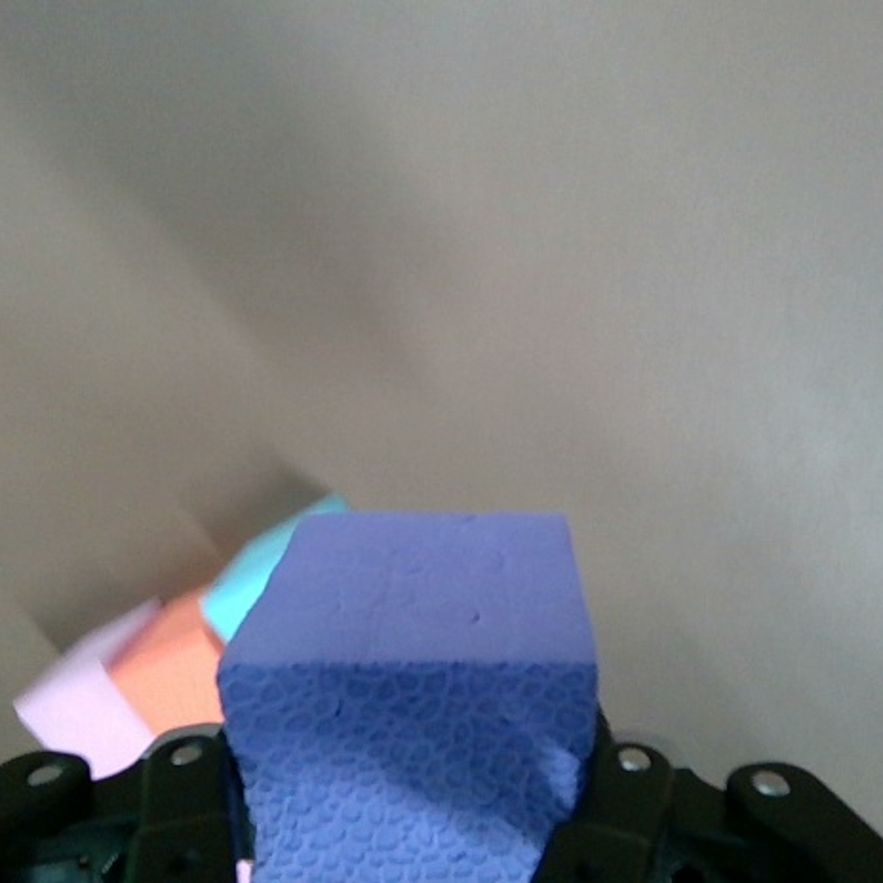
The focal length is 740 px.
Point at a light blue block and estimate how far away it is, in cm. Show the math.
Pixel: (244, 579)
Edges: (210, 623), (322, 498)
Apparent size = sqrt((322 - 210)^2 + (623 - 498)^2) = 168 px
Actual size: about 8.0 cm
Depth = focal length * actual size / apparent size = 740 * 8.0 / 168 = 35.2 cm
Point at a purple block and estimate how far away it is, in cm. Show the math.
Pixel: (408, 674)
Edges: (223, 698), (594, 698)
Apparent size = 594 - 223 = 371 px
Actual size: about 5.8 cm
Depth = focal length * actual size / apparent size = 740 * 5.8 / 371 = 11.6 cm
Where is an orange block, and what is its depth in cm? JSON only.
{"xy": [162, 672], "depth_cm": 34.2}
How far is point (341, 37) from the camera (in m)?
0.31
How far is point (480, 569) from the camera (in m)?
0.14
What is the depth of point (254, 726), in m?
0.12
